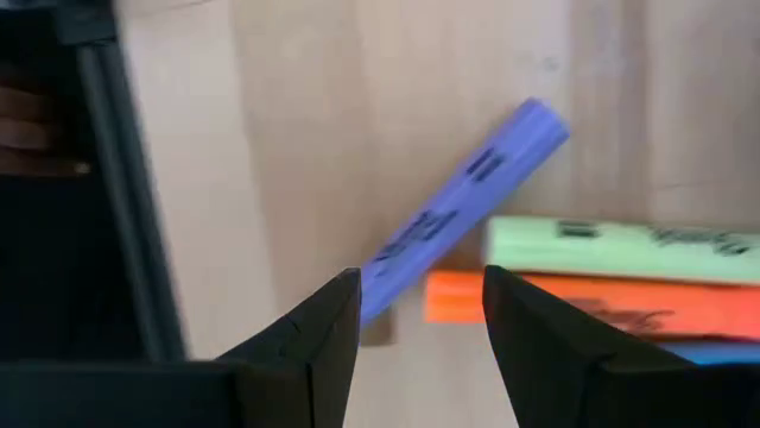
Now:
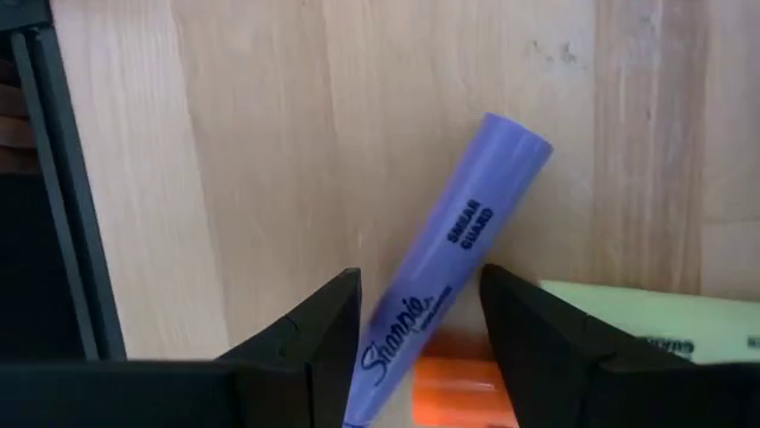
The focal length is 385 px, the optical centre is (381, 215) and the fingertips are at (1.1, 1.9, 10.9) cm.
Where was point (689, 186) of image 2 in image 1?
[643, 162]
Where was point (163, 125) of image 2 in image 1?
[220, 118]
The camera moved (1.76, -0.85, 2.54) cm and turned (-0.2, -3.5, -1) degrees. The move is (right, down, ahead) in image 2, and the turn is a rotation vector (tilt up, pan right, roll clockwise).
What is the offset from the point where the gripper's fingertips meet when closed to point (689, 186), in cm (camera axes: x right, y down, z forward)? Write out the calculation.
In image 1: (643, 162)
Lens distortion: small
Without the rotation = (643, 162) rotated by (0.2, 3.5, 1) degrees = (680, 163)
Disparity in y = 163 − 186 = -23 px
Pixels from centre = 163 − 215 = -52 px
Depth = (focal length × move down − pixels from centre × move ahead) / disparity = (385 × (-0.85) − (-52) × 2.54) / (-23) = (-327.25 − (-132.08)) / (-23) = -195.17 / (-23) = 8.5 cm
Right of the camera = (x − centre x) × depth / focal length = (689 − 381) × 8.5 / 385 = 6.8 cm
Down from the camera = (y − centre y) × depth / focal length = (186 − 215) × 8.5 / 385 = -0.6 cm
Offset = (right, down, depth) − fingertips = (6.8, -0.6, 8.5) − (1.1, 1.9, 10.9) = (5.7, -2.5, -2.4) cm
Would closing now pinch that exact spot? no
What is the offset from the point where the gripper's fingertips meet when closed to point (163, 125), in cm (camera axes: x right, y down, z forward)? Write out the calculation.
In image 1: (220, 118)
Lens distortion: small
Without the rotation = (220, 118) rotated by (0.2, 3.5, 1) degrees = (249, 116)
Disparity in x = 249 − 163 = 86 px
Pixels from centre = 249 − 381 = -132 px
Depth = (focal length × move right − pixels from centre × move ahead) / disparity = (385 × 1.76 − (-132) × 2.54) / 86 = (677.6 − (-335.28)) / 86 = 1012.88 / 86 = 11.8 cm
Right of the camera = (x − centre x) × depth / focal length = (163 − 381) × 11.8 / 385 = -6.7 cm
Down from the camera = (y − centre y) × depth / focal length = (125 − 215) × 11.8 / 385 = -2.8 cm
Offset = (right, down, depth) − fingertips = (-6.7, -2.8, 11.8) − (1.1, 1.9, 10.9) = (-7.8, -4.7, 0.9) cm
Would closing now pinch that exact spot? no
